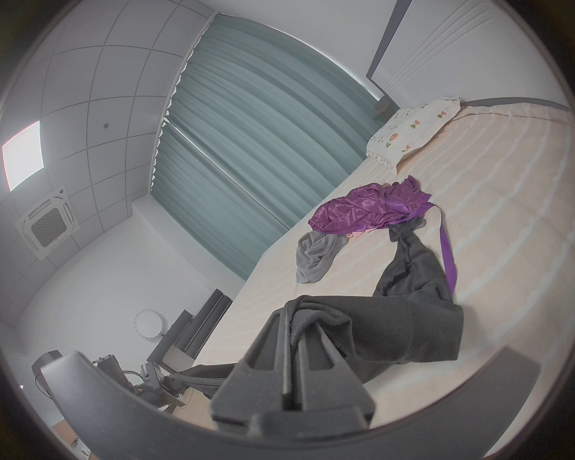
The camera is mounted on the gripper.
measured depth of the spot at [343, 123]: 124 cm
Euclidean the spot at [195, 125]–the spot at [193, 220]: 156 cm
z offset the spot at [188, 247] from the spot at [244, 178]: 77 cm
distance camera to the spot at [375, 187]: 43 cm
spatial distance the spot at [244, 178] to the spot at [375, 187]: 168 cm
